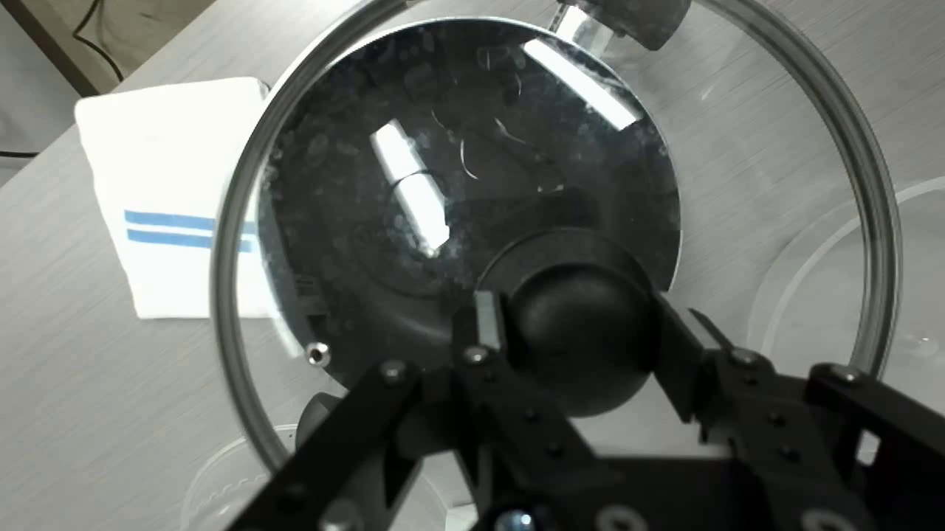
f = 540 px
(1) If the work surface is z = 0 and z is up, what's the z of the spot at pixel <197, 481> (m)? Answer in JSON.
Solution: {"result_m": 0.000}
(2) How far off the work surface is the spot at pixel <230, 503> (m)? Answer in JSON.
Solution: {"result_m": 0.017}
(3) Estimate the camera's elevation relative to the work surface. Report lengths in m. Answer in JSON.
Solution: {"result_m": 0.412}
